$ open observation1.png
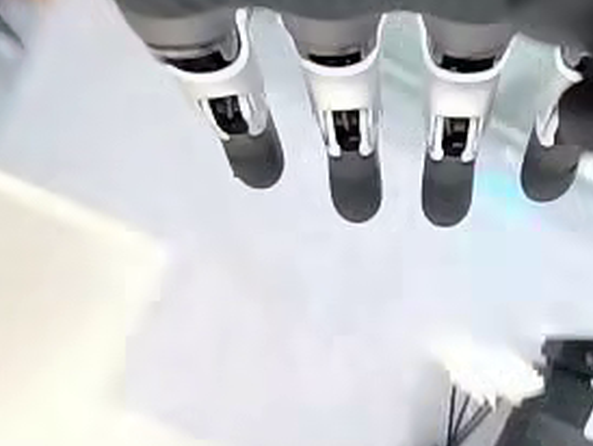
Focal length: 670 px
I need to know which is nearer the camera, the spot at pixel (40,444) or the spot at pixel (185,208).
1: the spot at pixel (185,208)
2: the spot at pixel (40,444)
2
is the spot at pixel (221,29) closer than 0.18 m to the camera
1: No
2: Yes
2
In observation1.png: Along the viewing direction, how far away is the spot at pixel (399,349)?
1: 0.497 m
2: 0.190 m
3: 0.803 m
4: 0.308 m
1
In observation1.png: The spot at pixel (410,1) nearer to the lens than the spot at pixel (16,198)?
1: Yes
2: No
1
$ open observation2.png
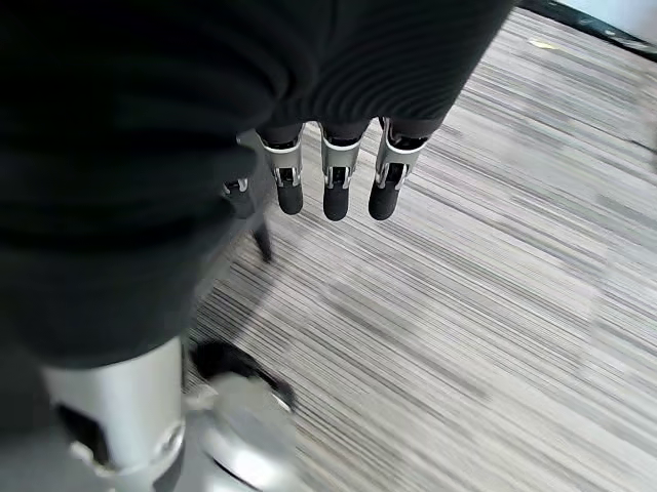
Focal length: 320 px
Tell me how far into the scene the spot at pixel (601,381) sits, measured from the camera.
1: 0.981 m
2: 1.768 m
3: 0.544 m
3
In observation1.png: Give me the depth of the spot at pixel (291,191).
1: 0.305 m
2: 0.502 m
2
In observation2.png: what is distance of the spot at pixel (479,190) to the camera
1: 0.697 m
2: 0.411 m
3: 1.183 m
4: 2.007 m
1
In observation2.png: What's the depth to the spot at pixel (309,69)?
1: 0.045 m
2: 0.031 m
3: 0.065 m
3
